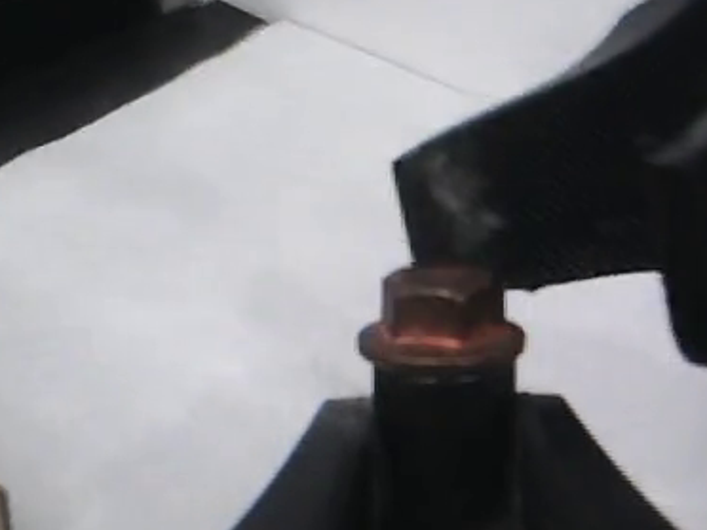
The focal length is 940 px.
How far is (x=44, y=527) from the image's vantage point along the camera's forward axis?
0.447 meters

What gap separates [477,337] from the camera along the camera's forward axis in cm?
10.8

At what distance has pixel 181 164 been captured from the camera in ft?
2.255

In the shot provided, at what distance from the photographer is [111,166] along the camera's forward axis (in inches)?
26.57

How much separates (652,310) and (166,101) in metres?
0.406

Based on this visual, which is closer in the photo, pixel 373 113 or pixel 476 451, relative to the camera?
pixel 476 451

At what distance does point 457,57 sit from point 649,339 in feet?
0.902

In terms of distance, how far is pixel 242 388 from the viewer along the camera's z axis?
528 millimetres

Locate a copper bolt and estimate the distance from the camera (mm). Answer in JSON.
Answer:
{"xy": [441, 321], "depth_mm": 107}

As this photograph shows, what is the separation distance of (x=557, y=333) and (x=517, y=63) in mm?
226

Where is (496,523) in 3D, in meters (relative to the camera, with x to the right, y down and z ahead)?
(0.017, 0.030, 0.109)

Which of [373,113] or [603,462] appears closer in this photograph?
[603,462]

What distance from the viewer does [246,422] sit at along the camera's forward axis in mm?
509

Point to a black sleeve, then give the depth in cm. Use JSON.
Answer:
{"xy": [441, 504], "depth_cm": 10.7}

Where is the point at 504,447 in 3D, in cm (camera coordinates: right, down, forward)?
(1.7, 2.1, 10.8)

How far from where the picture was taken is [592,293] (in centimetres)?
62.9

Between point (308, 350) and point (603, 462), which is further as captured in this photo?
point (308, 350)

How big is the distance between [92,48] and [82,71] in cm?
4.0

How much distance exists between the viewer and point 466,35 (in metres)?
0.719
